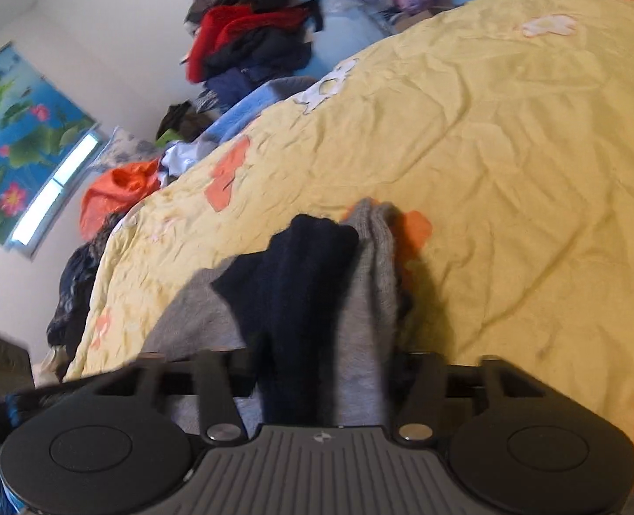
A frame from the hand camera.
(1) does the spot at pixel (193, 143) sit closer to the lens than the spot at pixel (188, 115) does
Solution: yes
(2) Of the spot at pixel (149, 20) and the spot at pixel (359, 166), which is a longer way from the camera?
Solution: spot at pixel (149, 20)
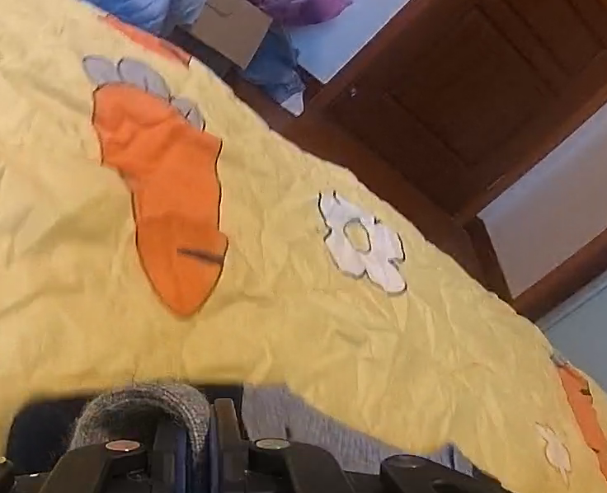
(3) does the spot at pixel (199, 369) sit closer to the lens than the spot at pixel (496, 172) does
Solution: yes
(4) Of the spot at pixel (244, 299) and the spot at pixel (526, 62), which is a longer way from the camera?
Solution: spot at pixel (526, 62)
